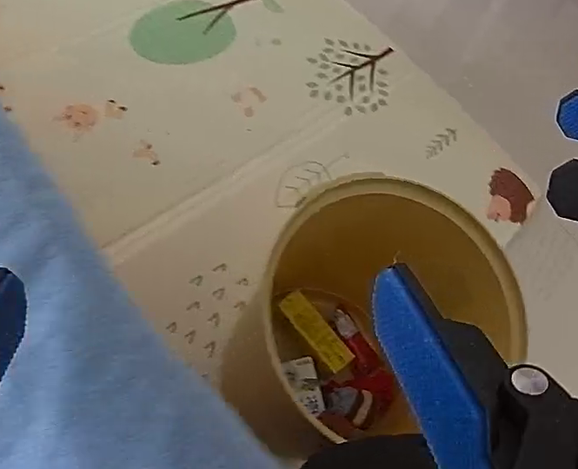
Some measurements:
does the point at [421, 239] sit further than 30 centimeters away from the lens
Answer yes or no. Yes
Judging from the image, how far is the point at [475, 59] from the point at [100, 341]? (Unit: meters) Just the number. 1.227
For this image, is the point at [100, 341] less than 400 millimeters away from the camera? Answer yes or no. Yes
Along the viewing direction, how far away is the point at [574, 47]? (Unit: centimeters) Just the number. 140.6
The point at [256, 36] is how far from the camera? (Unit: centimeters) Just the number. 95.9
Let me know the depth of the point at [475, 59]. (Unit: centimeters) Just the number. 117.7
